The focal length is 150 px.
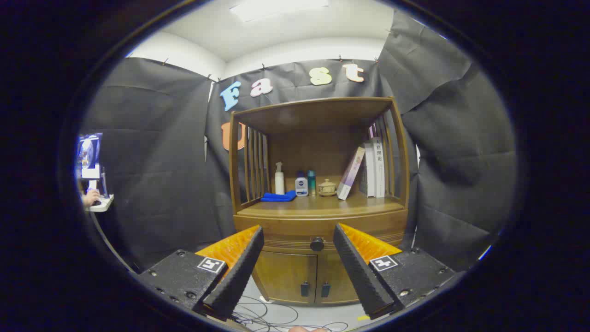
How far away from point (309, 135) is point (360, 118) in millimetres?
291

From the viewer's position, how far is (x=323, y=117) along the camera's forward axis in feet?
1.820

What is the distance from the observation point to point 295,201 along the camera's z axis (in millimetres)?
601

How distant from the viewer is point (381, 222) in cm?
34.7

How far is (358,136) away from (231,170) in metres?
0.627

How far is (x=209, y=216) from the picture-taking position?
1062mm

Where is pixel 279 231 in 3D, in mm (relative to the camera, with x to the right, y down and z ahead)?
(-58, 213, 401)

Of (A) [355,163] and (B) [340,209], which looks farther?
(A) [355,163]

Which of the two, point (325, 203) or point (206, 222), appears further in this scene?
point (206, 222)

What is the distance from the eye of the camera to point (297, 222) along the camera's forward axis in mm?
393

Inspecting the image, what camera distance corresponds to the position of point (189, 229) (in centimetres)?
84.7

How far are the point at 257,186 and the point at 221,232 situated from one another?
92.5 centimetres

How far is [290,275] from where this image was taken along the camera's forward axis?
0.383 metres

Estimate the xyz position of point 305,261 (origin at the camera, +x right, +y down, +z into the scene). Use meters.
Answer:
(0.021, 0.334, 0.377)

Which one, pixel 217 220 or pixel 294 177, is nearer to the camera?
pixel 294 177

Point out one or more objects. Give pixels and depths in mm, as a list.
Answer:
- wooden cabinet (318,216): 397 mm

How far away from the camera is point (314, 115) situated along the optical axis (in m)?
0.525

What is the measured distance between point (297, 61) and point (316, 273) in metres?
2.046
